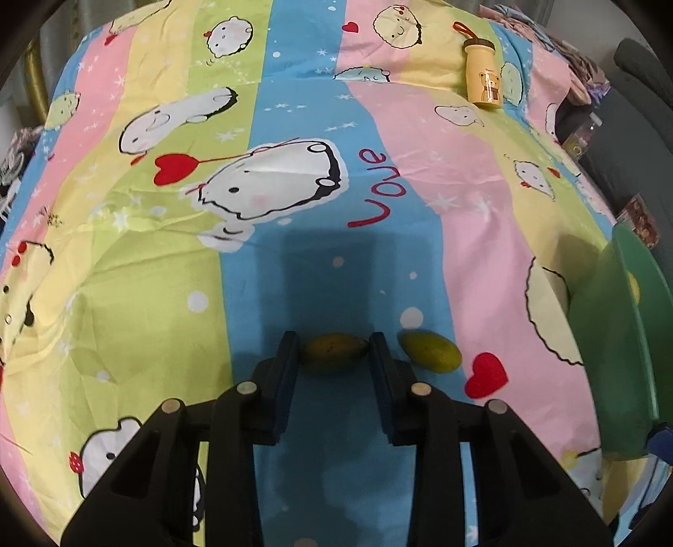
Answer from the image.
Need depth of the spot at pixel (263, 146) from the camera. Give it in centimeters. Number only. 19.6
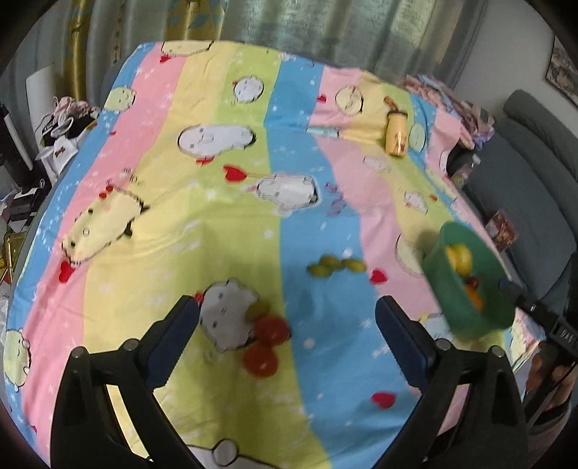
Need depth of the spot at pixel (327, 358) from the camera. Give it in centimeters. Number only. 20.4
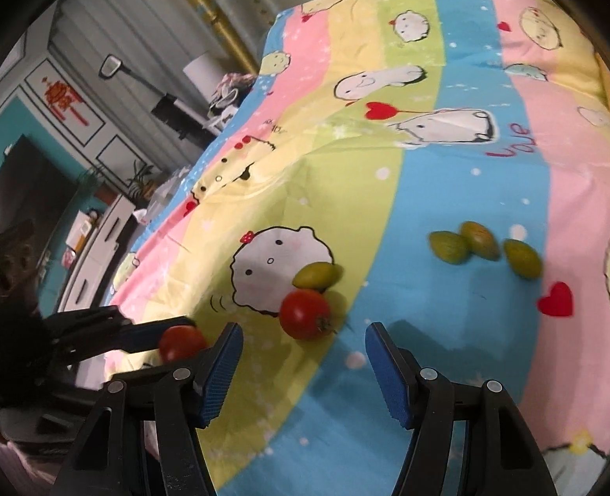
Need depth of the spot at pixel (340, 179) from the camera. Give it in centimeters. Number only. 19.6
